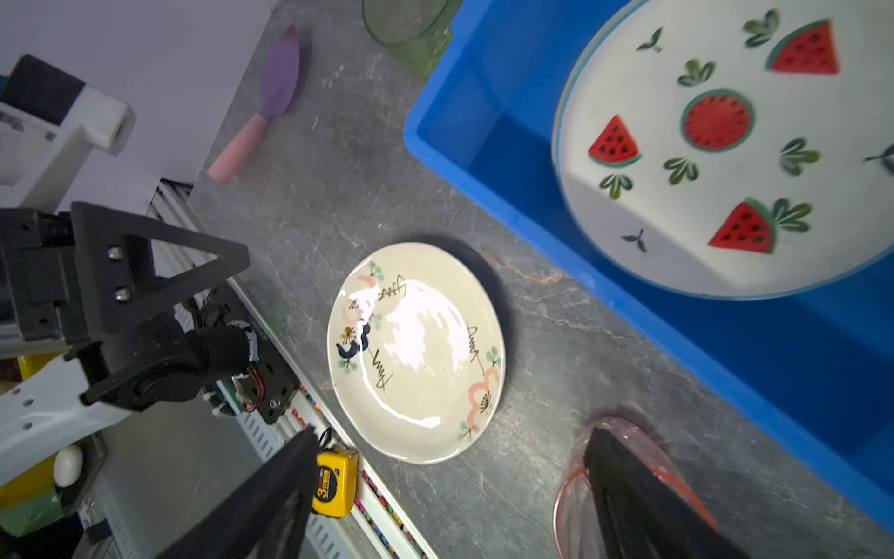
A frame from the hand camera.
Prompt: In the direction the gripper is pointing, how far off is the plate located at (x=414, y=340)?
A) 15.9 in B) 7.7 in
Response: B

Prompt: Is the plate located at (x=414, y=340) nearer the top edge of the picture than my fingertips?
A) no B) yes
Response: B

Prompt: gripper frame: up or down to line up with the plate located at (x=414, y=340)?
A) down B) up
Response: A

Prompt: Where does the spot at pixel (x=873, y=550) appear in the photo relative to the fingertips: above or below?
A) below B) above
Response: A

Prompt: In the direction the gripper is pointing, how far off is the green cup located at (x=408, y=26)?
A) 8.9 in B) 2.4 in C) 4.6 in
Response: A

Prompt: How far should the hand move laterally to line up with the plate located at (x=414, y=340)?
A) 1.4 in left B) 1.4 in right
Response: A

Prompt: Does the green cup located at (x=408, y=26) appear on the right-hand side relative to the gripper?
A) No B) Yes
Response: A

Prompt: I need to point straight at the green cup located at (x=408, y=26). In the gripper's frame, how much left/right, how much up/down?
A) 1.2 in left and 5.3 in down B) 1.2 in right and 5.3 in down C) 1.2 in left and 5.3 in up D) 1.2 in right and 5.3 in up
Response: C

